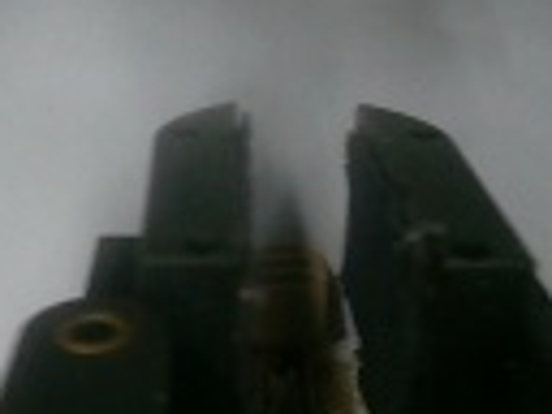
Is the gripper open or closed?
The gripper is open.

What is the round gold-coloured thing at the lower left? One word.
Ring

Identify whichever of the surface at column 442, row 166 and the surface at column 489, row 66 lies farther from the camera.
The surface at column 489, row 66.

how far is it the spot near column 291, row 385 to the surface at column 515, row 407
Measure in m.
0.028 m.

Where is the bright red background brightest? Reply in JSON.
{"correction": "The background is not bright red; it is plain grey."}

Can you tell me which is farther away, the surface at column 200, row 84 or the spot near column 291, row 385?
The surface at column 200, row 84.

